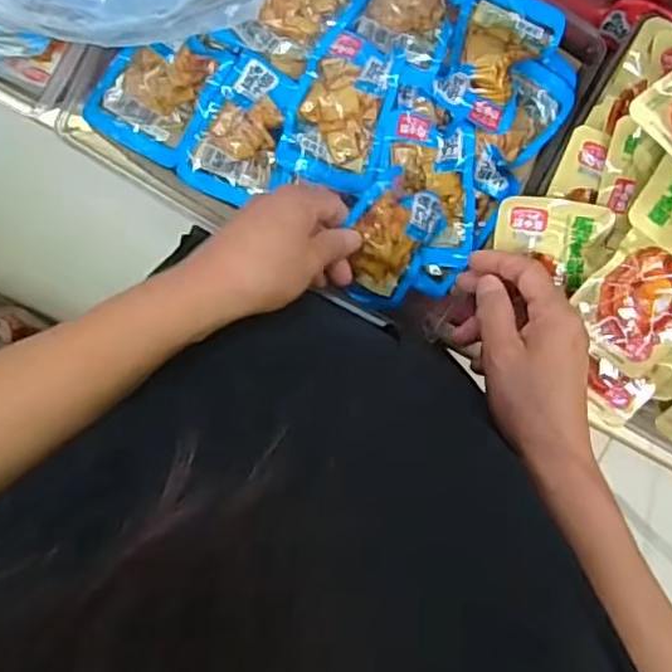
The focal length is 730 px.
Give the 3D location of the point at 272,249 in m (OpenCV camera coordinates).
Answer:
(-0.035, -0.051, 0.414)

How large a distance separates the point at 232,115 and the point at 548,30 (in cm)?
22.5

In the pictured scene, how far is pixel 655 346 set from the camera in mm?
462

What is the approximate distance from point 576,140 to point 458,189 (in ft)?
0.281

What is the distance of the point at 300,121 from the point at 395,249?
11.1 centimetres

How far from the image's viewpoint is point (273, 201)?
442mm

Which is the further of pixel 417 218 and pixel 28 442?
pixel 417 218

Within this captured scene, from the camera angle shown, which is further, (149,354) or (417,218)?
(417,218)

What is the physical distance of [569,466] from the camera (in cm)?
39.4

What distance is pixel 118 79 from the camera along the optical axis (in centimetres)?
48.6

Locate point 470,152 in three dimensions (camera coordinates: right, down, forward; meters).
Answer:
(0.092, -0.127, 0.478)

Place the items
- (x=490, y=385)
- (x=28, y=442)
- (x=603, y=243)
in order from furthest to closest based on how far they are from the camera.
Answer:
(x=603, y=243) → (x=490, y=385) → (x=28, y=442)

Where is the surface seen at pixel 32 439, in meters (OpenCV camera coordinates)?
(-0.136, 0.043, 0.354)

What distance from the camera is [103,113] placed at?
49.9 cm

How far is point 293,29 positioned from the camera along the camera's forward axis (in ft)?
1.501

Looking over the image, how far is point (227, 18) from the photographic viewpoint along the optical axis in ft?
1.384

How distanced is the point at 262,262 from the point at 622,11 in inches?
12.58

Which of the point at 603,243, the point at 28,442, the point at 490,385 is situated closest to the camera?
the point at 28,442

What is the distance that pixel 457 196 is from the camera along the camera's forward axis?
0.488 meters

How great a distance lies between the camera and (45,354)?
36.5 centimetres

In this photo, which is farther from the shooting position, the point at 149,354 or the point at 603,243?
the point at 603,243

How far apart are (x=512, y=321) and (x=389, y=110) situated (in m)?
0.168

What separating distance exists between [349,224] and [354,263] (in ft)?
0.091
